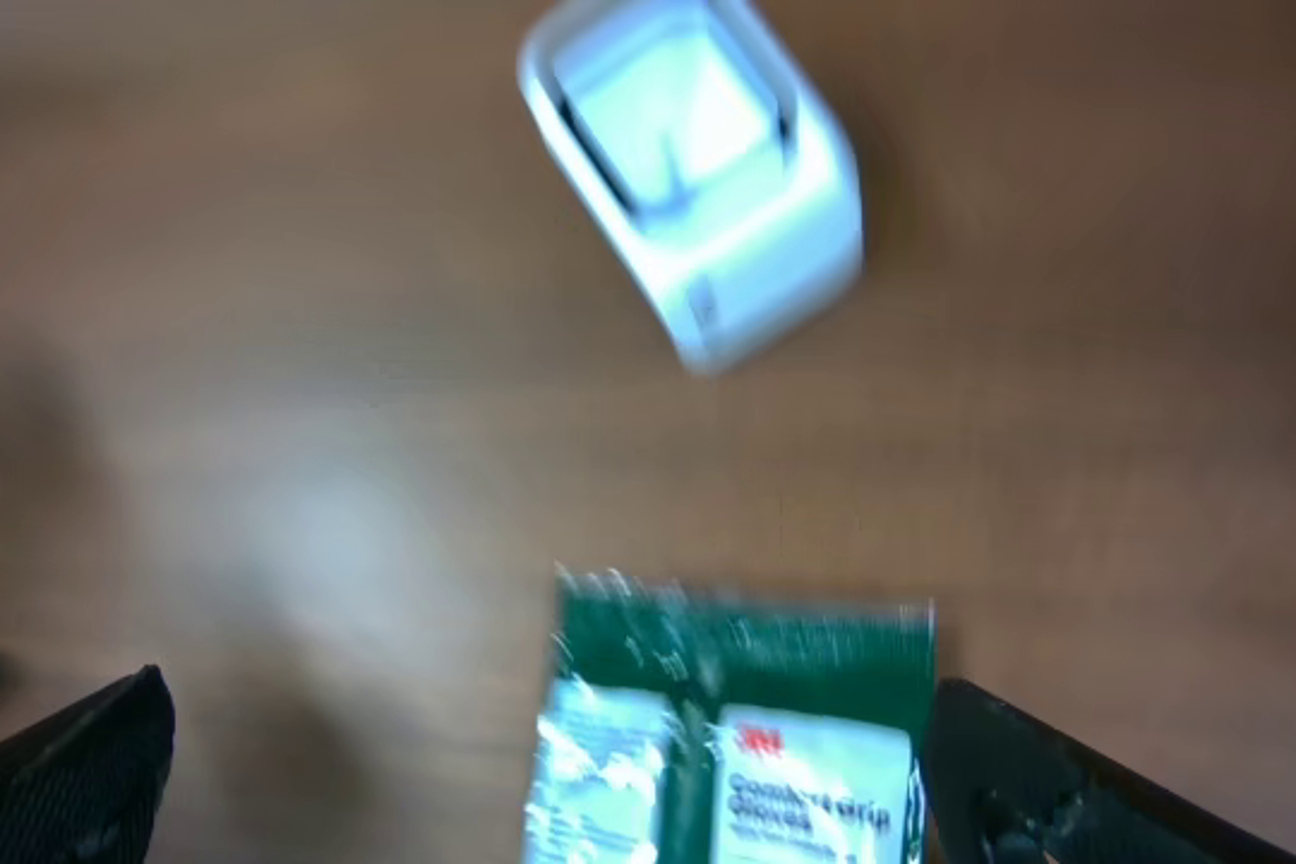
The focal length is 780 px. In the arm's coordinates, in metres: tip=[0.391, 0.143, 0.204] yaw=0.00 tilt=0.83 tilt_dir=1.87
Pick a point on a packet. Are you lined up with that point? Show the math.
Packet: pixel (733, 721)
Going straight down, the gripper lands at: (725, 716)
Error right in the picture ≈ 0.003 m
Error up in the picture ≈ -0.002 m
Picture right, in the arm's axes = (cos(yaw), sin(yaw)) = (cos(0.00), sin(0.00)) = (1.000, 0.000)
Picture up, in the arm's axes = (-sin(yaw), cos(yaw)) = (0.000, 1.000)
Move = error right · picture right + error up · picture up = 0.003 · (1.000, 0.000) + (-0.002) · (0.000, 1.000) = (0.003, -0.002) m
New position = tip + move = (0.391, 0.143) + (0.003, -0.002) = (0.394, 0.141) m
Length of the move = √(0.003² + (-0.002)²) = 0.004 m
Lined up (within 0.02 m)? 0.004 < 0.02, so yes
